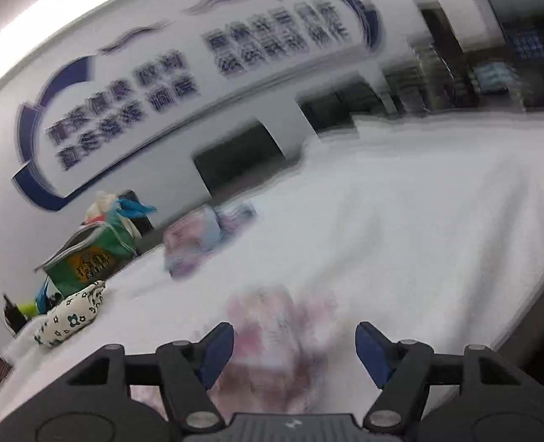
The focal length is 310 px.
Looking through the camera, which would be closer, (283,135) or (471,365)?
(471,365)

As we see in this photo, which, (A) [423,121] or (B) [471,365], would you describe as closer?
(B) [471,365]

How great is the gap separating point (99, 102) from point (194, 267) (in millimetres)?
2519

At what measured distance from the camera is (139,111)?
2395 mm

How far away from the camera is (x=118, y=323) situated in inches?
17.15

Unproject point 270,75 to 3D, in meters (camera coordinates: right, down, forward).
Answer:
(-0.036, -1.328, 2.630)

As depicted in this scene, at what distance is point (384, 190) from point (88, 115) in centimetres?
270.4

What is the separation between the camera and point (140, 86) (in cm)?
234.9

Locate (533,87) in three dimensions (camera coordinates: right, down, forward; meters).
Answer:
(0.772, -0.440, 0.637)

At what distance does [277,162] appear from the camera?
108.6 cm

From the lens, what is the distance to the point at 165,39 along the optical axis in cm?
231.1

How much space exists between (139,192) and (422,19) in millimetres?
3620

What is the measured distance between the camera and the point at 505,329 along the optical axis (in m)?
0.139

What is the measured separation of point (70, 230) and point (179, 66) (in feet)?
5.601

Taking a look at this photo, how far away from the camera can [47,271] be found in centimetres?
71.8

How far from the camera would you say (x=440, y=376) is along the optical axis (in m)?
0.075

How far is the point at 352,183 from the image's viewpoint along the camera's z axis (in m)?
0.493

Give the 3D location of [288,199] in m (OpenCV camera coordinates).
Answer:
(0.030, -0.041, 0.583)

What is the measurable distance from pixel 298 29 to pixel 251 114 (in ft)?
3.259

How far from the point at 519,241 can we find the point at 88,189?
285.2 centimetres

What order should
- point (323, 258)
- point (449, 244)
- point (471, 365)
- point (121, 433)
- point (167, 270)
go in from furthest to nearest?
point (167, 270) > point (323, 258) > point (449, 244) > point (471, 365) > point (121, 433)

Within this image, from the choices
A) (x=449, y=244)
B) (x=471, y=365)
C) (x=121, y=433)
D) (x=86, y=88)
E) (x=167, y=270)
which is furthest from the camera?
(x=86, y=88)
